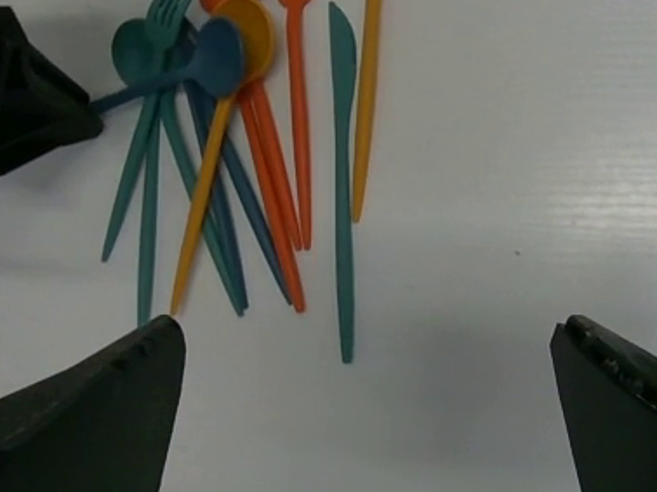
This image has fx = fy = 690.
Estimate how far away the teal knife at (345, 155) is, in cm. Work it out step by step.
Real size: about 18.3 cm
Edge pixels: (342, 9), (351, 362)
Size in pixels = sqrt((351 - 342)^2 + (362 - 9)^2) = 353 px
Distance from the camera = focal length * real size / size in pixels = 690 * 18.3 / 353 = 35.8 cm
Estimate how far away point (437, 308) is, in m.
0.34
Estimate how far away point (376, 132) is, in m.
0.35
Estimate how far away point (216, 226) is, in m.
0.38
